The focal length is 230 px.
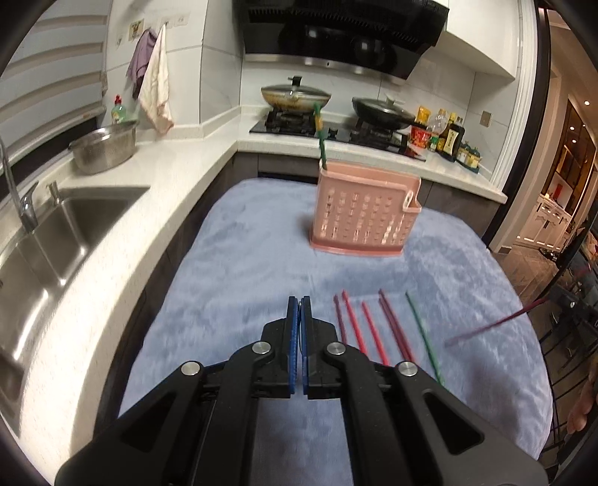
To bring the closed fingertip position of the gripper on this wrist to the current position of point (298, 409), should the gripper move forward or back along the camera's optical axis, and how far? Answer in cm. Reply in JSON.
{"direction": "forward", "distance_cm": 7.0}

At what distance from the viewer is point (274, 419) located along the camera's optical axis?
0.620 ft

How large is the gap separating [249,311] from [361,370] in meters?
0.250

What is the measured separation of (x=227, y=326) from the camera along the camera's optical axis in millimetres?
270

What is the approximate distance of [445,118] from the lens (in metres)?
1.033

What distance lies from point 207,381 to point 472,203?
121.4 centimetres

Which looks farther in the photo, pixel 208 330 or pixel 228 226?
pixel 228 226

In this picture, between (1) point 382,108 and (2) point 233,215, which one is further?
(1) point 382,108

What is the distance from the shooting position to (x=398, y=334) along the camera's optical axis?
0.283 meters

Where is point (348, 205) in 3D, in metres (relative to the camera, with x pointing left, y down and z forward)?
(-0.077, -0.058, 0.353)

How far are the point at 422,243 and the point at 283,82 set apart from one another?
3.739 ft

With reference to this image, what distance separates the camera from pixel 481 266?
1.341 feet

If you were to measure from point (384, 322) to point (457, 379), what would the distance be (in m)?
0.149

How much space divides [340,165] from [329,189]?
0.064m

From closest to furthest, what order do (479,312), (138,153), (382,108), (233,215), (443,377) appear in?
(443,377) → (479,312) → (233,215) → (138,153) → (382,108)

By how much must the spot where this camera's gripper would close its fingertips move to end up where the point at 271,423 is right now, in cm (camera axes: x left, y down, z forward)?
(2.9, 15.5, 5.4)

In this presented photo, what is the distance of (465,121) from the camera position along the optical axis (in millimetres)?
1094

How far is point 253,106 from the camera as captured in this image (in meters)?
1.146

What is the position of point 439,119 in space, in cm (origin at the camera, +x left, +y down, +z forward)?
(-85.4, -74.9, 105.9)

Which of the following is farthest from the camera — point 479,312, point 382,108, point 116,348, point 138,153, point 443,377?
point 382,108

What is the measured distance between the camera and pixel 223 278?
336 millimetres

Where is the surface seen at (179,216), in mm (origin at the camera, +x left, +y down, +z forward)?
(228, -50, 395)

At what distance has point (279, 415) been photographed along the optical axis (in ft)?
0.635

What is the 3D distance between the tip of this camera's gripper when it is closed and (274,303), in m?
0.188

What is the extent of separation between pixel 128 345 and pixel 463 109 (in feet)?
6.151

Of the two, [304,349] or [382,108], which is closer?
[304,349]

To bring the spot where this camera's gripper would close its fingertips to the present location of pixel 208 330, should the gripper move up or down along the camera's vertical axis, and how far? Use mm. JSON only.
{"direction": "down", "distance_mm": 77}
